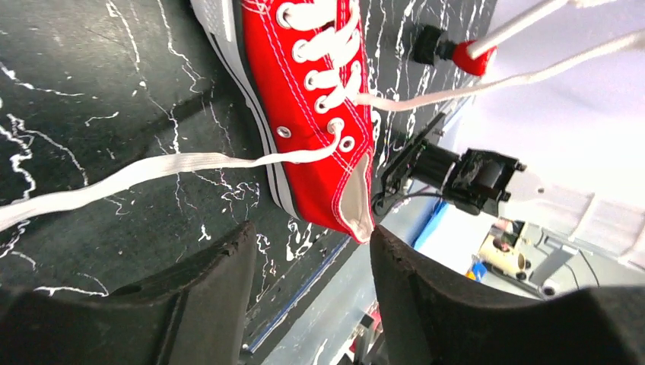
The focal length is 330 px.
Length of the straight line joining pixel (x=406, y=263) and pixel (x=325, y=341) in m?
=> Roughly 0.579 meters
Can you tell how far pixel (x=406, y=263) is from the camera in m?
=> Roughly 0.094 meters
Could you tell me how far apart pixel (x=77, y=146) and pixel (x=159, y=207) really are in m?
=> Roughly 0.055 meters
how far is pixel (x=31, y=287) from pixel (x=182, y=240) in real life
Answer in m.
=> Roughly 0.075 meters
